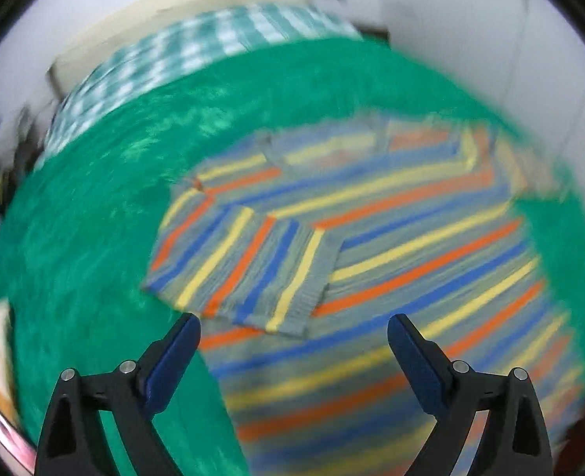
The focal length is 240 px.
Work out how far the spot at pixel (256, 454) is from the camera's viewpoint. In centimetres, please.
approximately 12.7 cm
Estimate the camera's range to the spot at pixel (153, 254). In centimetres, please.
approximately 23.0 cm
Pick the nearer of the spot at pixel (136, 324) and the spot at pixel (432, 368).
the spot at pixel (432, 368)
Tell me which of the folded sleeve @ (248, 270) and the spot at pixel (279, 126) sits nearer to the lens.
the folded sleeve @ (248, 270)
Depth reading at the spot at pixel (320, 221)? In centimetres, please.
approximately 23.4 cm
